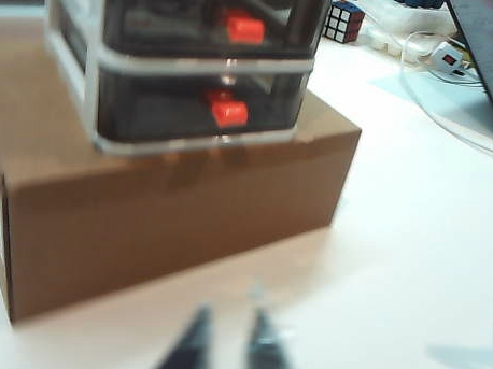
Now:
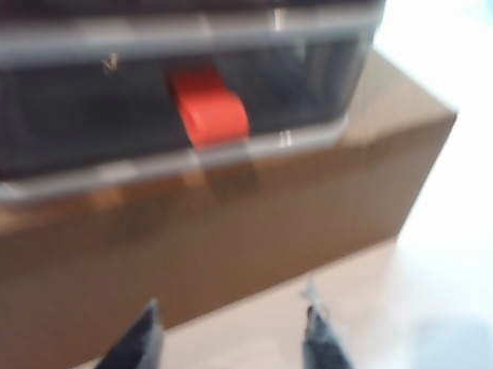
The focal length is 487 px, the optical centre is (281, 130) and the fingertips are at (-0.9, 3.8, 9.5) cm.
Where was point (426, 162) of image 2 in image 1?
[345, 162]
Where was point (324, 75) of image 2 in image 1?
[283, 99]
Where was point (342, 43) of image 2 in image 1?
[293, 81]
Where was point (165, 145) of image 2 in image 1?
[201, 132]
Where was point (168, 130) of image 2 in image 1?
[203, 123]
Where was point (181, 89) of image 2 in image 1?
[213, 98]
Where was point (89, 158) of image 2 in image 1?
[165, 135]
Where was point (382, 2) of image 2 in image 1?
[312, 59]
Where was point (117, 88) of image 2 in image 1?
[182, 96]
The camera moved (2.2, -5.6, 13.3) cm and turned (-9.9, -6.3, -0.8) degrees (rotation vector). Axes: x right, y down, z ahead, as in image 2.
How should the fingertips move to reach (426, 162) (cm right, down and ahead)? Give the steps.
Match in image 1: (345, 162)
Lens distortion: small
Corrected for the turn = (345, 162) rotated by (9.9, 6.3, 0.8) degrees = (401, 79)
Disparity in y = 79 − 162 = -83 px
Pixels from centre = 79 − 130 = -51 px
Depth = (focal length × move down − pixels from centre × move ahead) ÷ disparity = (487 × (-5.6) − (-51) × 13.3) ÷ (-83) = (-2727.2 − (-678.3)) ÷ (-83) = -2048.9 ÷ (-83) = 24.7 cm
Right of the camera = (x − centre x) × depth ÷ focal length = (426 − 281) × 24.7 ÷ 487 = 7.4 cm
Down from the camera = (y − centre y) × depth ÷ focal length = (162 − 130) × 24.7 ÷ 487 = 1.6 cm
From the fingertips = (right, down, depth) − fingertips = (7.4, 1.6, 24.7) − (-0.9, 3.8, 9.5) = (8.3, -2.2, 15.2) cm
Would closing now pinch that exact spot? no
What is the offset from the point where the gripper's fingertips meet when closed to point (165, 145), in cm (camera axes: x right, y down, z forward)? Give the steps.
Match in image 1: (201, 132)
Lens distortion: small
Corrected for the turn = (201, 132) rotated by (9.9, 6.3, 0.8) degrees = (255, 47)
Disparity in y = 47 − 145 = -98 px
Pixels from centre = 47 − 130 = -83 px
Depth = (focal length × move down − pixels from centre × move ahead) ÷ disparity = (487 × (-5.6) − (-83) × 13.3) ÷ (-98) = (-2727.2 − (-1103.9)) ÷ (-98) = -1623.3 ÷ (-98) = 16.6 cm
Right of the camera = (x − centre x) × depth ÷ focal length = (165 − 281) × 16.6 ÷ 487 = -4.0 cm
Down from the camera = (y − centre y) × depth ÷ focal length = (145 − 130) × 16.6 ÷ 487 = 0.5 cm
From the fingertips = (right, down, depth) − fingertips = (-4.0, 0.5, 16.6) − (-0.9, 3.8, 9.5) = (-3.1, -3.3, 7.1) cm
Would closing now pinch that exact spot? no
